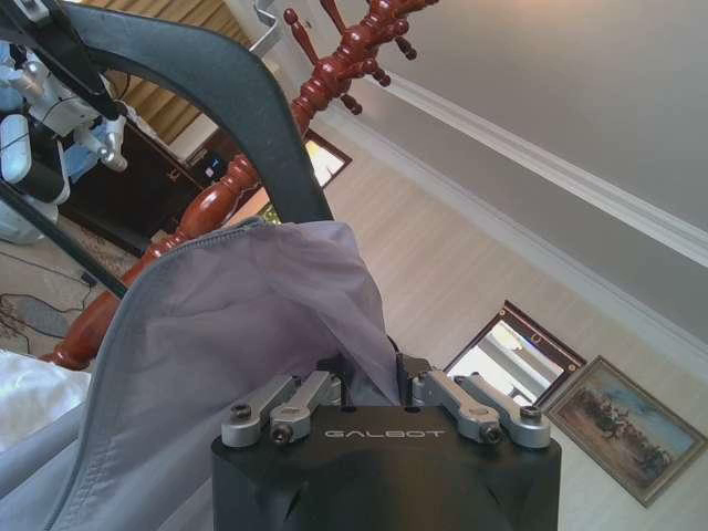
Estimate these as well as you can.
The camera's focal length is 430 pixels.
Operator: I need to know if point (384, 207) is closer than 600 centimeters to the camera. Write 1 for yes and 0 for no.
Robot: 1
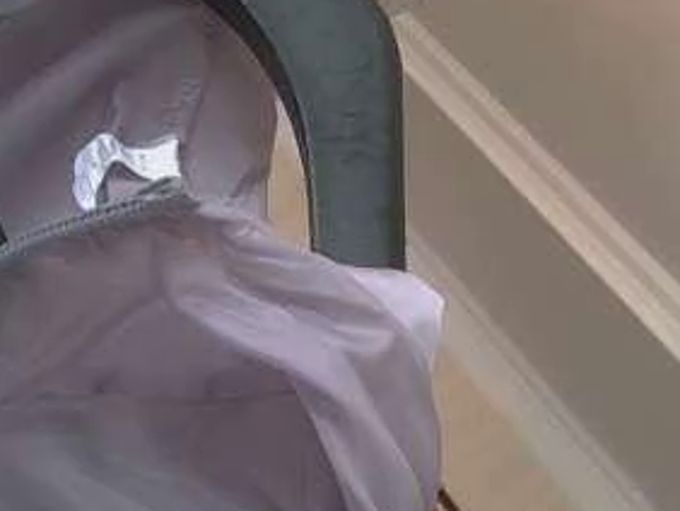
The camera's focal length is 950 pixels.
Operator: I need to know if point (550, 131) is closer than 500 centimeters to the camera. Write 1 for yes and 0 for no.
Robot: 1
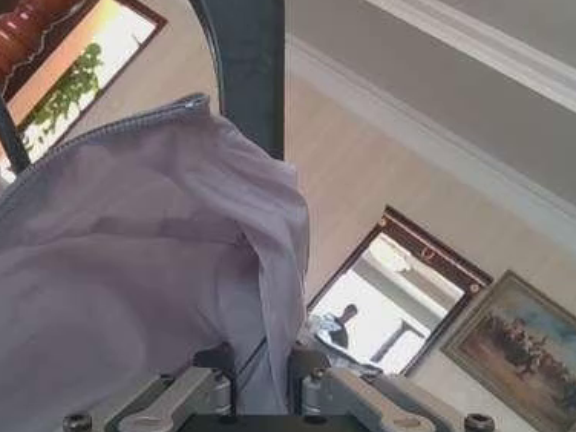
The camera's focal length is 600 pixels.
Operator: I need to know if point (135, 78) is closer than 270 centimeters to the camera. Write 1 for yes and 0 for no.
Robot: 0
